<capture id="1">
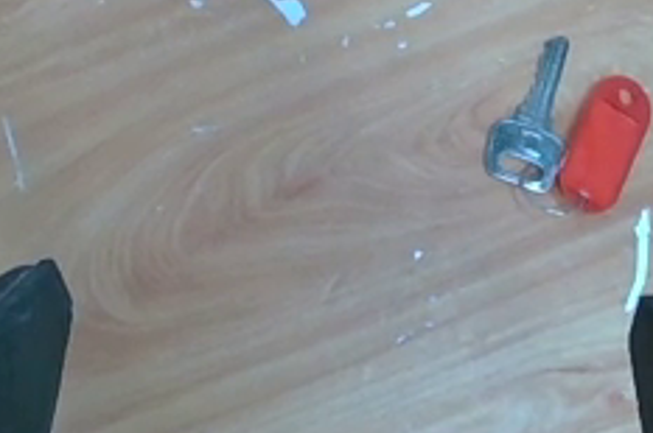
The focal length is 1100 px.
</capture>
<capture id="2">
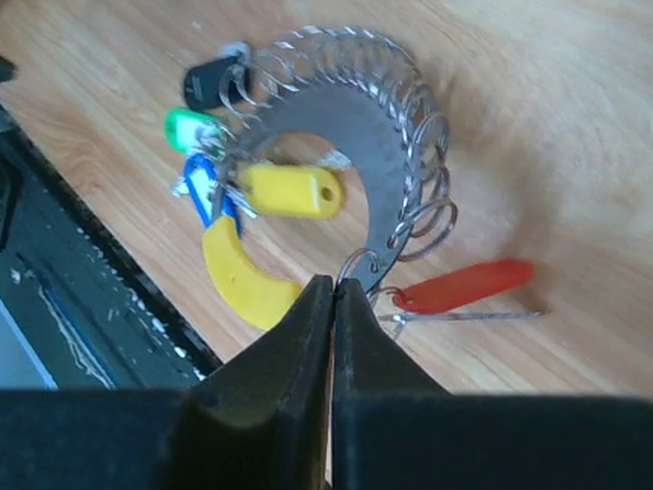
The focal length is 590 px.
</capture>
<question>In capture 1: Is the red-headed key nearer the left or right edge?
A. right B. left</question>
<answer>A.</answer>
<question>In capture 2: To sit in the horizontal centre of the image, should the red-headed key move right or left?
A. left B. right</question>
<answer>A.</answer>
